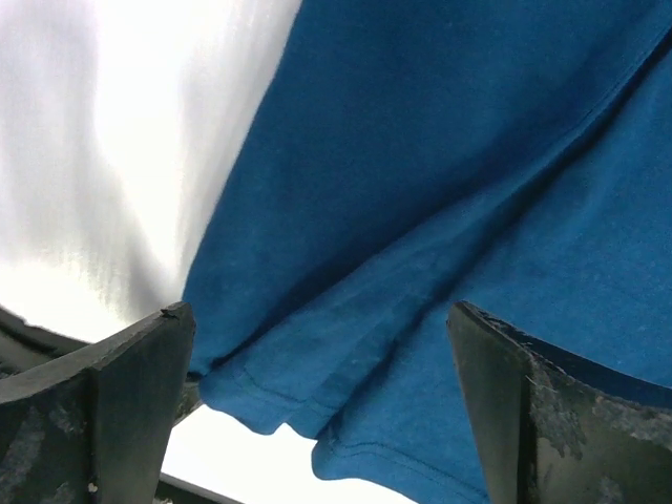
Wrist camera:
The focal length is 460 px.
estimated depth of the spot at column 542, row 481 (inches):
3.5
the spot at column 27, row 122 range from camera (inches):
7.0
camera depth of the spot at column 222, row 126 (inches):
6.6
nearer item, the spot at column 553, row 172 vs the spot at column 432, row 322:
spot at column 553, row 172
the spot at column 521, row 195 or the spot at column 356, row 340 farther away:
spot at column 356, row 340
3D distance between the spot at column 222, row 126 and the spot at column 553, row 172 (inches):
4.7
